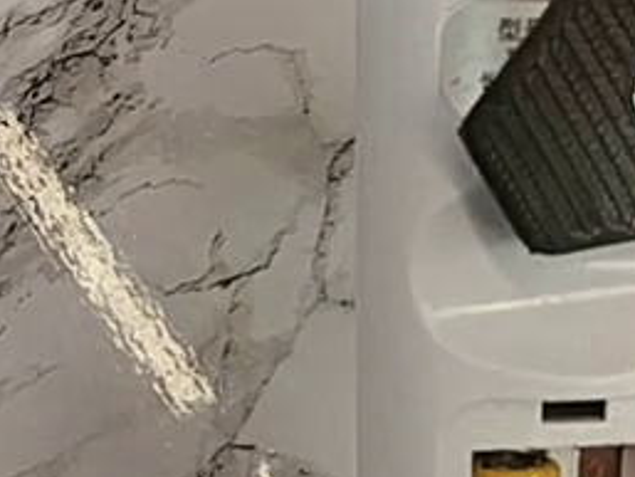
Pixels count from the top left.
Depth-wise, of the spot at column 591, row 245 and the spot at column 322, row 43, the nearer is the spot at column 591, row 245.
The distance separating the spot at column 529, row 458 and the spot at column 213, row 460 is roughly 11.5 centimetres.
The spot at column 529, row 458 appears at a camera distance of 8.5 centimetres.
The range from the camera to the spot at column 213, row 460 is 18.6 centimetres.
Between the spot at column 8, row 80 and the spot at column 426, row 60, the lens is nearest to the spot at column 426, row 60.
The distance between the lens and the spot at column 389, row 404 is 8.7 centimetres.
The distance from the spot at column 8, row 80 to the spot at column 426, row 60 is 15.4 centimetres.
